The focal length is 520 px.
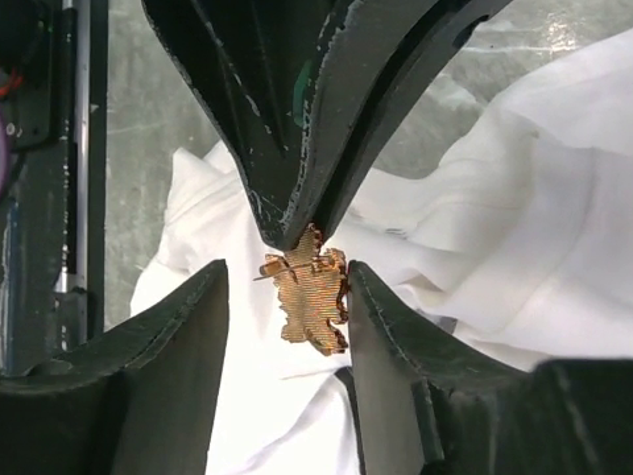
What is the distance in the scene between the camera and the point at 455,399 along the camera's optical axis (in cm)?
4.2

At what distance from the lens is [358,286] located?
122 mm

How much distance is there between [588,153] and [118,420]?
0.206m

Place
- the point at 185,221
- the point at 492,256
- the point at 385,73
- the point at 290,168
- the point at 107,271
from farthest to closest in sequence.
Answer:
the point at 107,271, the point at 185,221, the point at 492,256, the point at 290,168, the point at 385,73

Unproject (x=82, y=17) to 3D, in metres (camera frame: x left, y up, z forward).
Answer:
(0.197, 0.185, 0.419)

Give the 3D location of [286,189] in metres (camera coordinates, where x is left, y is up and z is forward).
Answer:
(0.008, 0.012, 0.131)

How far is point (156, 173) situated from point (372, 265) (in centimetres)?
19.8

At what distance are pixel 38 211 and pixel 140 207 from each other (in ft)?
0.345

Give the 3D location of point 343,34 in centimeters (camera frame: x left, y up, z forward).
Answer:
(-0.4, 3.1, 7.7)

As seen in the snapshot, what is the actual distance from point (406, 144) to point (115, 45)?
0.256 m

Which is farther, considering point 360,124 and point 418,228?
point 418,228

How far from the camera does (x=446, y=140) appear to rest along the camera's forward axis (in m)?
0.283

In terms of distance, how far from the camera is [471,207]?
23.2 cm

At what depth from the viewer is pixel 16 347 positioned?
0.405 meters

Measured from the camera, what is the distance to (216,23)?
10.8 cm

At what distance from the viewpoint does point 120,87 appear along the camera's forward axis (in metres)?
0.391

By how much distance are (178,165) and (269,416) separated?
162mm

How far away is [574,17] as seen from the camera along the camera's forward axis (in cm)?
26.1

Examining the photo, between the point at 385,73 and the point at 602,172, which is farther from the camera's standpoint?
the point at 602,172

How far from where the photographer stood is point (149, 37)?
0.383m

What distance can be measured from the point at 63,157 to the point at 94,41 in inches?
3.90

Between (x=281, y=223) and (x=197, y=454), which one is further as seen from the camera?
(x=281, y=223)

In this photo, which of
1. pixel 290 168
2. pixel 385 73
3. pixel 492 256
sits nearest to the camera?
pixel 385 73
